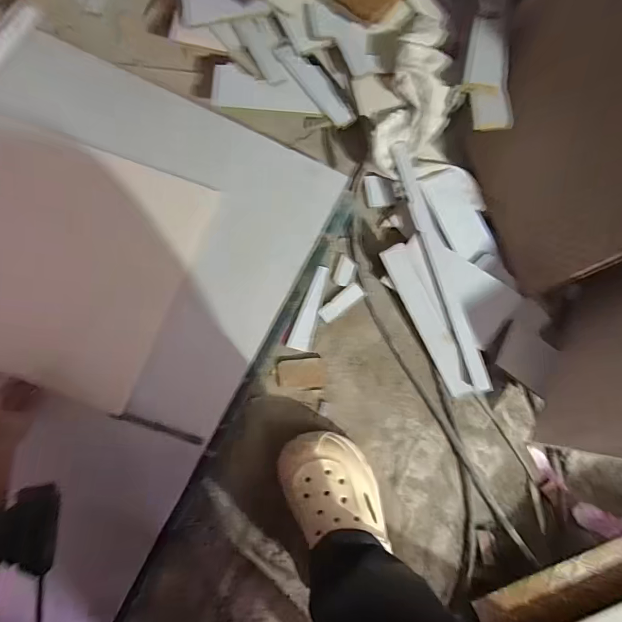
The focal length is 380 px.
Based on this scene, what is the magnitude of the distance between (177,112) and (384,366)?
0.49 metres

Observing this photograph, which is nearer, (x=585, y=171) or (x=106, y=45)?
(x=585, y=171)

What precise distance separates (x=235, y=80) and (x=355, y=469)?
0.62m

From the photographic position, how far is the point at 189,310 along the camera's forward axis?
575 millimetres

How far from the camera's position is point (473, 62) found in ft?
1.74

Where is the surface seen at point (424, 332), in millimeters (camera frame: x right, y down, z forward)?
(175, 34, 592)

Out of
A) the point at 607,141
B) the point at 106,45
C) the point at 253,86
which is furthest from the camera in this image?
the point at 106,45

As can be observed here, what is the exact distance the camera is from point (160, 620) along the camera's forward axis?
51.2 cm

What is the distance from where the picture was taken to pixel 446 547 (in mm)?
562

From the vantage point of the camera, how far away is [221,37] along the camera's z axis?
63.5 cm

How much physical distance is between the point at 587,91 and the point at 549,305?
0.32 m

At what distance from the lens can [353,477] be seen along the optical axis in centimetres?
51.8

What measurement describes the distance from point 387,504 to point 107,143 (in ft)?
2.17

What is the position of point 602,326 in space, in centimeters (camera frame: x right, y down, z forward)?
(45.2, 2.4, 59.6)

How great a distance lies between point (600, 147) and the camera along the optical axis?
53.9 cm

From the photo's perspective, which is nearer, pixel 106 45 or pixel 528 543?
pixel 528 543

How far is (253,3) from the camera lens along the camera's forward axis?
2.014 feet

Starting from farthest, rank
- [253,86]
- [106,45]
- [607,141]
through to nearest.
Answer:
[106,45]
[253,86]
[607,141]

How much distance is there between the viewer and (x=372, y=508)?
0.52 m

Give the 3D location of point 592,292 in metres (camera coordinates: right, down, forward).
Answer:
(0.439, -0.029, 0.599)

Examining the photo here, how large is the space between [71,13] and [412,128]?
0.67m

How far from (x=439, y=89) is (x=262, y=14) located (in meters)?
0.31
